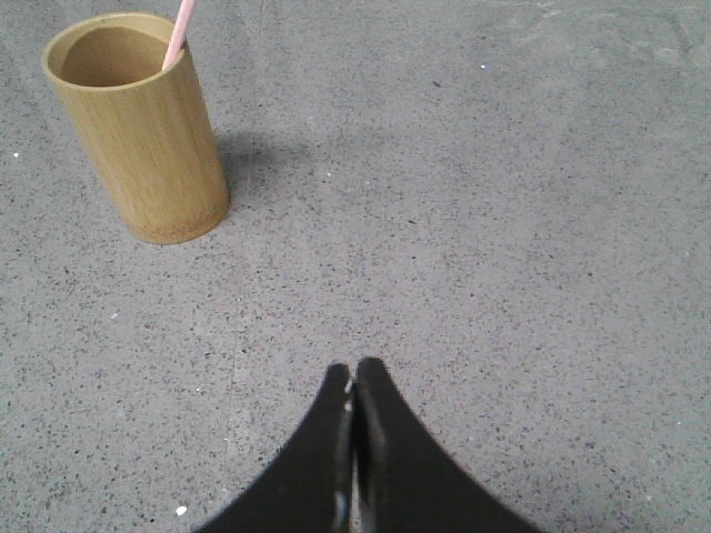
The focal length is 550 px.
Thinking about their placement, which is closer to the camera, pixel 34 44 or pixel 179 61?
pixel 179 61

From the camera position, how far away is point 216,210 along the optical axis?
390 millimetres

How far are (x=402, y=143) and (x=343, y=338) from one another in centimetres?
19.1

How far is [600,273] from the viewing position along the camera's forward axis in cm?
37.3

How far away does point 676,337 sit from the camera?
342mm

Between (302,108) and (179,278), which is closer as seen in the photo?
(179,278)

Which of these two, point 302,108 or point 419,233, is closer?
point 419,233

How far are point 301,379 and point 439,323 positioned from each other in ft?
0.307

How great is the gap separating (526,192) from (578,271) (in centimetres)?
7.8

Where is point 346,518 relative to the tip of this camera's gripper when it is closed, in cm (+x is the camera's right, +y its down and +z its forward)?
(-0.4, -0.2, -5.4)

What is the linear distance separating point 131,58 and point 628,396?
365 millimetres

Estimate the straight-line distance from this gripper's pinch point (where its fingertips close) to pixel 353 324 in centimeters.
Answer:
23.3

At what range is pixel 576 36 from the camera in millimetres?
559

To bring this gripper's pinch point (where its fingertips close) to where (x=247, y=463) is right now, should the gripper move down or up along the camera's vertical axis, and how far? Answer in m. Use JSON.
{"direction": "down", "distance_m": 0.081}

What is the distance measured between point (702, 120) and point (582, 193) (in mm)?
153

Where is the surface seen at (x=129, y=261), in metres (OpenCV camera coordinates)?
(-0.154, 0.005, 0.381)

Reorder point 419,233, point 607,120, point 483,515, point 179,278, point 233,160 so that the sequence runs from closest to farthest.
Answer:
point 483,515, point 179,278, point 419,233, point 233,160, point 607,120

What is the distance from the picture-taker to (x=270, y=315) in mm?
353

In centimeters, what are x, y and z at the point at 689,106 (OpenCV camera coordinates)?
(29.7, -13.0, 48.6)

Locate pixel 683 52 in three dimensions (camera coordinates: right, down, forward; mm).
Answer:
(324, -197, 539)

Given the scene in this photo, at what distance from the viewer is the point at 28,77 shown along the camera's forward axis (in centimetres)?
52.0

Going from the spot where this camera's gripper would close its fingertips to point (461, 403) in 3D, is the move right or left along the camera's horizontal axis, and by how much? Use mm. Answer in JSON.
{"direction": "right", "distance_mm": 60}

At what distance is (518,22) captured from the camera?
1.888ft

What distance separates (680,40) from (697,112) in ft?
0.390

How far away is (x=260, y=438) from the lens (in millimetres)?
304

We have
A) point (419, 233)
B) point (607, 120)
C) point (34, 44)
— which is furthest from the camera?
point (34, 44)

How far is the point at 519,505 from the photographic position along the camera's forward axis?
0.924ft
